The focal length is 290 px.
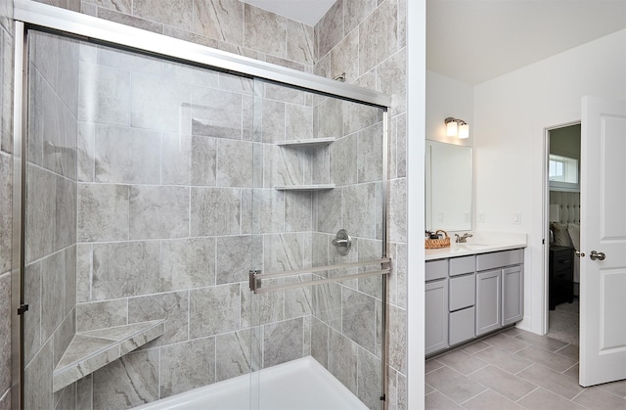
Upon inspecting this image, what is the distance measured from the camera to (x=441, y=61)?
9.57 feet

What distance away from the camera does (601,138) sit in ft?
6.75

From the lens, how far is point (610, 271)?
6.70ft

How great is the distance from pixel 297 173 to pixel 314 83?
0.44 m

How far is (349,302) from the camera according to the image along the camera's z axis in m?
1.50

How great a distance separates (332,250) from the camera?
1436 millimetres

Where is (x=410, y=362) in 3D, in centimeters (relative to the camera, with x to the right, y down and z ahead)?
(48, 78, 142)

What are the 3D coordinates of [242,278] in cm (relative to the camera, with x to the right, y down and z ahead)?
(-41, 43, 168)

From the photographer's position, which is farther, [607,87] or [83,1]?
[607,87]

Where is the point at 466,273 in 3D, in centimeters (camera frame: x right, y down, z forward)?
(133, 59, 249)

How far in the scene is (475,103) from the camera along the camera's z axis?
11.5ft

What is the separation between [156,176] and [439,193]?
2706 mm

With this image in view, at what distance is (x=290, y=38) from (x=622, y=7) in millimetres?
2520

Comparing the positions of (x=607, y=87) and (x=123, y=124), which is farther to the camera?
(x=607, y=87)

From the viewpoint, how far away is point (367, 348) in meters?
1.51

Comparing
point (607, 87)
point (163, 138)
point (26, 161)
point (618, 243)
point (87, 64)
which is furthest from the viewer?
point (607, 87)

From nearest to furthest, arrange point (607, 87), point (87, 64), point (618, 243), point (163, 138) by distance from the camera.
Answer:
point (87, 64) → point (163, 138) → point (618, 243) → point (607, 87)

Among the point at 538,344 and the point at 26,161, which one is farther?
the point at 538,344

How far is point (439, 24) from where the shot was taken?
7.66 feet

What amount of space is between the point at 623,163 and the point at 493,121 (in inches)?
55.2

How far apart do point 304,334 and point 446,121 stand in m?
2.80

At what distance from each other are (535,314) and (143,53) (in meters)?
3.77

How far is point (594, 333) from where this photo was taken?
6.60 feet
